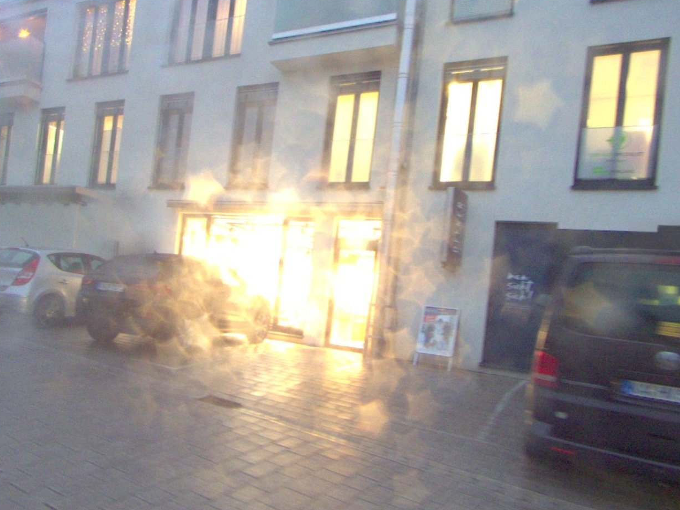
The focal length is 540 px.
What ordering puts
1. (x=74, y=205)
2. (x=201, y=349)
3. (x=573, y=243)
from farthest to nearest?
(x=74, y=205), (x=573, y=243), (x=201, y=349)

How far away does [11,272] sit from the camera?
901cm

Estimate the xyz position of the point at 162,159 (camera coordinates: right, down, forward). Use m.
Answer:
(-4.83, -2.51, 14.50)

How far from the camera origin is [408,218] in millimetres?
11406

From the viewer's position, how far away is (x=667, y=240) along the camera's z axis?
11035 millimetres

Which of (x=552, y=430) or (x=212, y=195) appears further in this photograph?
(x=212, y=195)

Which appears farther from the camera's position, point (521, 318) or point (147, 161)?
point (147, 161)

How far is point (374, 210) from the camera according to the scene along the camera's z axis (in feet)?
37.5

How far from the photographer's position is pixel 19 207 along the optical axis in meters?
16.3

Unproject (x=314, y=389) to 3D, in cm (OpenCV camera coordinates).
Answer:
(-33, 167, 693)

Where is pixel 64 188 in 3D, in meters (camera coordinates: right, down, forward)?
(-8.21, -1.94, 15.52)

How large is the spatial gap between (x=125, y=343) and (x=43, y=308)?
203cm

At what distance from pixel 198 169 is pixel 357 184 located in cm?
428

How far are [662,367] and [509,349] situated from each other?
6.30 metres

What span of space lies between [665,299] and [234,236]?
10269 millimetres

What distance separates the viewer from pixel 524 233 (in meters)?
10.7

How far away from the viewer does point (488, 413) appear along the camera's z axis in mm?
6764

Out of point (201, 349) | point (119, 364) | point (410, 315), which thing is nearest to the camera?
point (119, 364)

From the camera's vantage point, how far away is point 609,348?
14.7 ft

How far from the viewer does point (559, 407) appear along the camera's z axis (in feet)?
15.0

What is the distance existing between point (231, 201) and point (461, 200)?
5472 mm

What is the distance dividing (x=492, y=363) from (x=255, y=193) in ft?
20.8

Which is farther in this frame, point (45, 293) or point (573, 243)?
point (573, 243)
